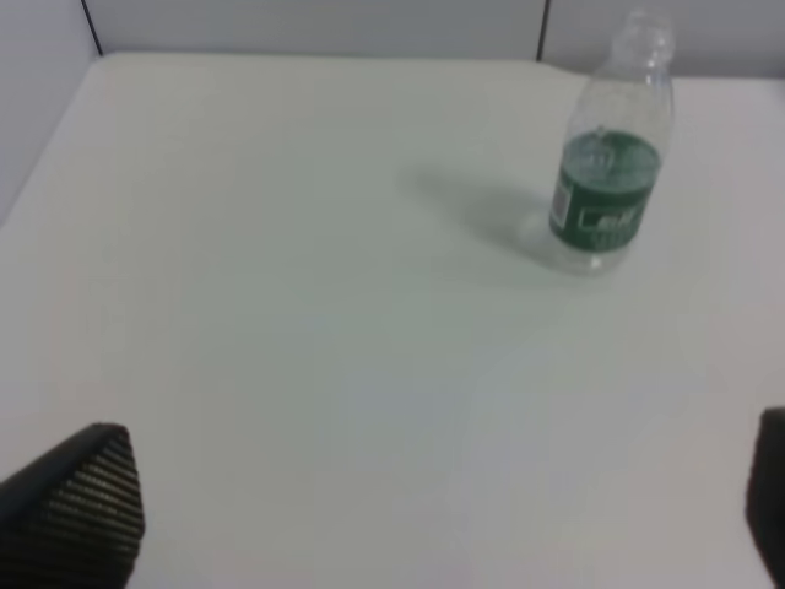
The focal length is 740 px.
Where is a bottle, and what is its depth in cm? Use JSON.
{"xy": [622, 117], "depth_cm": 41.7}
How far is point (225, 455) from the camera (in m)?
0.391
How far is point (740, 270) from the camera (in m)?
0.488
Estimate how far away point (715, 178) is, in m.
0.557
